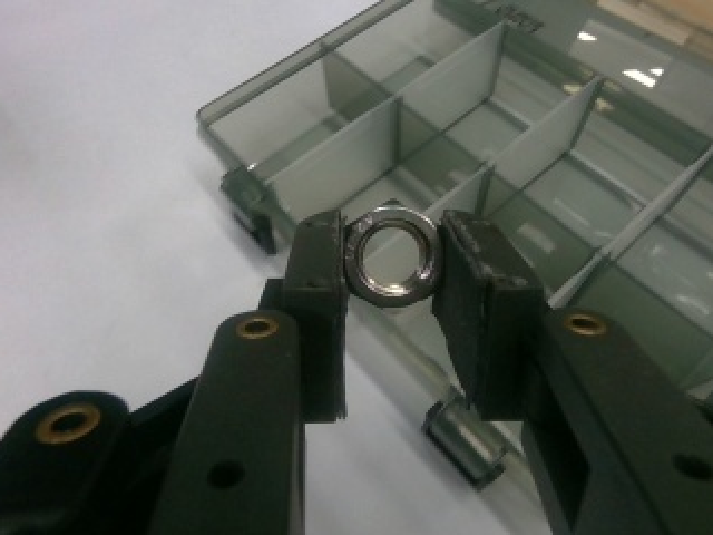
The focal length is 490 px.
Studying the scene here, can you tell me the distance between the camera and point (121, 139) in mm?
248

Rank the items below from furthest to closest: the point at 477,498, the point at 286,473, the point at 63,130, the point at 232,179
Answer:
the point at 63,130, the point at 232,179, the point at 477,498, the point at 286,473

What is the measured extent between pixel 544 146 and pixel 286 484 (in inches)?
7.15

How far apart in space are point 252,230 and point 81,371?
87 mm

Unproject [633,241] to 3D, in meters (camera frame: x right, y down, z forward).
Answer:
(0.109, -0.010, 0.188)

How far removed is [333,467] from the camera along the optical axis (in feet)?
0.539

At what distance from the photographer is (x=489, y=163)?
16.8 cm

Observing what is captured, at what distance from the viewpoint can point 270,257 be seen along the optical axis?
0.207 m

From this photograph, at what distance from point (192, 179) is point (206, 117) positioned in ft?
0.155

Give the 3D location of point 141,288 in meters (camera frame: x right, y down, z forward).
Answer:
(-0.091, 0.009, 0.205)

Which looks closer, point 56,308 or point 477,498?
point 477,498

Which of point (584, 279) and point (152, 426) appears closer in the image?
point (152, 426)

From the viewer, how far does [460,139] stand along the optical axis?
0.750ft

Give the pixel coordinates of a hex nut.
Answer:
(395, 255)

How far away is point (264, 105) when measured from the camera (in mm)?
207

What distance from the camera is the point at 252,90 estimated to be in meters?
0.200

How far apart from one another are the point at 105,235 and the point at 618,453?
22.2 centimetres

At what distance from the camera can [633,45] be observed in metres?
0.252
